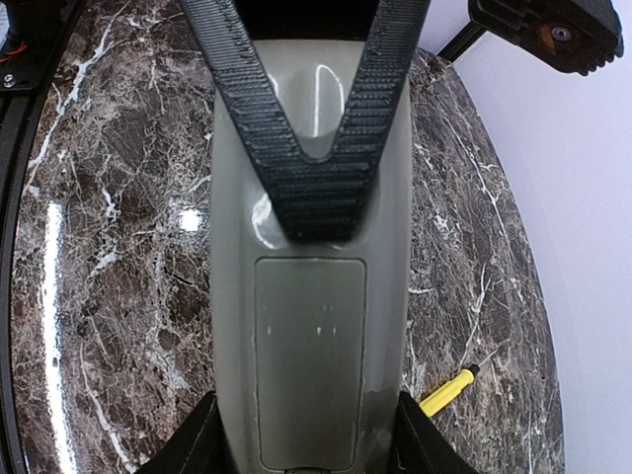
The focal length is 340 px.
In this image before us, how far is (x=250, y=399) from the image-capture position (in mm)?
72

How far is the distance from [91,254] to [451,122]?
1.821 feet

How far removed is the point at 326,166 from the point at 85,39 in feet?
1.316

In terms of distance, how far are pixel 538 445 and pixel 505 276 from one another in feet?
0.917

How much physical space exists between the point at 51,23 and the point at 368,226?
0.420 meters

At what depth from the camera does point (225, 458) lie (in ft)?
0.244

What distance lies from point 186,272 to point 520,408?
0.468 m

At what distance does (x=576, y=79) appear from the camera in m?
0.424

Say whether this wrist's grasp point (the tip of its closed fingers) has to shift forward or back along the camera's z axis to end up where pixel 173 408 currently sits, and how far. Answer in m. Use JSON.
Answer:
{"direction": "forward", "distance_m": 0.123}

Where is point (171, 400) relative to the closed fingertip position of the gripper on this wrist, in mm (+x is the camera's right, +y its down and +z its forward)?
(-101, 69, 125)

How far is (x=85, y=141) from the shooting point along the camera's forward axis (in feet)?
0.832

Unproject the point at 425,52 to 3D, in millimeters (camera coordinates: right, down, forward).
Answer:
(244, -381, 597)

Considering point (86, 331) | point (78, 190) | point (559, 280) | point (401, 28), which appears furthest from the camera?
point (559, 280)

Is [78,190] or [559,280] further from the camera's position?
[559,280]

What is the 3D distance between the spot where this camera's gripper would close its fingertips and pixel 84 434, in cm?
20.4

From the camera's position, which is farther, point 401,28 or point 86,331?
point 86,331

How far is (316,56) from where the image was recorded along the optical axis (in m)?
0.068

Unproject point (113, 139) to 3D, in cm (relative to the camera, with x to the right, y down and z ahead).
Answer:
(-17.7, -9.0, 26.6)

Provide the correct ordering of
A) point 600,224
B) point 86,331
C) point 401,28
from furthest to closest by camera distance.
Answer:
point 600,224 → point 86,331 → point 401,28

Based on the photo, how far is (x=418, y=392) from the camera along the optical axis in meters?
0.311

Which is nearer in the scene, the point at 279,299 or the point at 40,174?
the point at 279,299

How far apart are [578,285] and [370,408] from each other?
1.925ft

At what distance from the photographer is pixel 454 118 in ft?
1.762

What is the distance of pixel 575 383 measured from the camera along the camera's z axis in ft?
1.399

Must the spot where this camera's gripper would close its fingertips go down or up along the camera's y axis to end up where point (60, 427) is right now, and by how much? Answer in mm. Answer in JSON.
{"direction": "down", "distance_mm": 85}

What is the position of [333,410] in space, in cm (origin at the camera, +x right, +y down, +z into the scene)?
(0.6, 4.0, 7.2)

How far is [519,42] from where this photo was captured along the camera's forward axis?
90 millimetres
